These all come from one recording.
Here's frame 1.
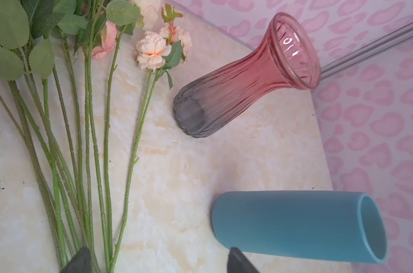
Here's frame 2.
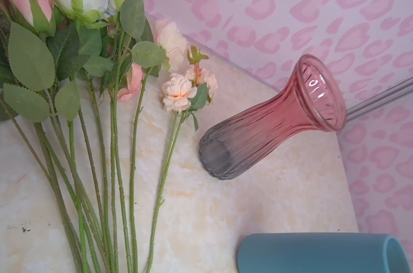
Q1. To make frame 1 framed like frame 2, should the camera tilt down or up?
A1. up

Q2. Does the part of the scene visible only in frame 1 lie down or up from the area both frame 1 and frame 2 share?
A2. down

